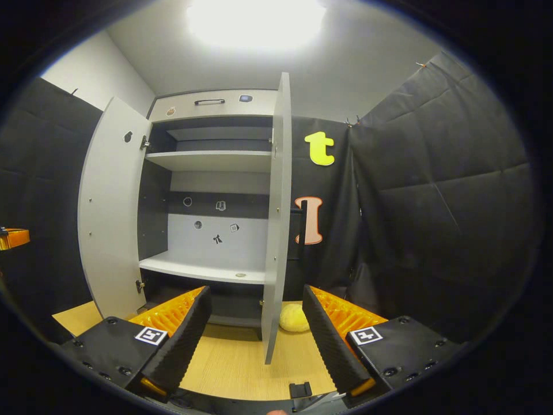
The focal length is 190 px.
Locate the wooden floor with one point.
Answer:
(234, 363)

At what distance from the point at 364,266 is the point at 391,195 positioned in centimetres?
51.3

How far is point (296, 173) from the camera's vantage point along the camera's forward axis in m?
1.063

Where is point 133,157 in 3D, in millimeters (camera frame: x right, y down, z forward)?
(-414, -174, 403)

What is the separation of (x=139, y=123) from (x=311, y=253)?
3.548ft

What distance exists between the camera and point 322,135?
1123 millimetres

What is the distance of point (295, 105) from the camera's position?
45.05 inches

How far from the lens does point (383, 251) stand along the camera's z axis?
2.578 feet

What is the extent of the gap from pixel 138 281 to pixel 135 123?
0.567 m

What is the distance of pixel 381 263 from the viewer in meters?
0.798

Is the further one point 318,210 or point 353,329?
point 318,210

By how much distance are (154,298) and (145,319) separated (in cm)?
62.3

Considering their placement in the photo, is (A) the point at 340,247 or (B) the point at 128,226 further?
(A) the point at 340,247

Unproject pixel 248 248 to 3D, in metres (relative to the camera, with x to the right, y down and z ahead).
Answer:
(-0.118, 0.198, 0.767)

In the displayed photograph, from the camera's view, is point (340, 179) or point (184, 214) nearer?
point (184, 214)

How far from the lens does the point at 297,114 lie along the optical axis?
113.1 cm

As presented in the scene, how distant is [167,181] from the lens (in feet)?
2.272

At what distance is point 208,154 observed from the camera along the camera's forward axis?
520 mm
